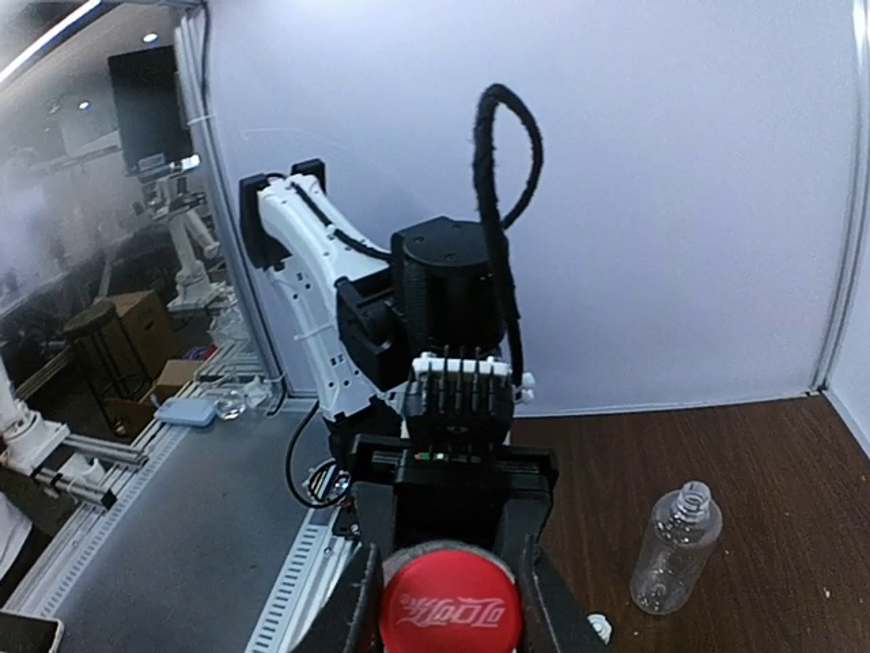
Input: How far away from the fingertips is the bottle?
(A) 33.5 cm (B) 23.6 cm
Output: (A)
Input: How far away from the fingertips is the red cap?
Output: 1.3 cm
